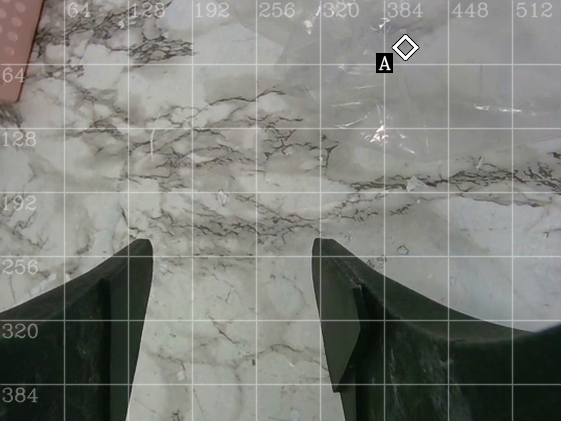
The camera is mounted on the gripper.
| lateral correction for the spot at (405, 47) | Right by 3.9 in |
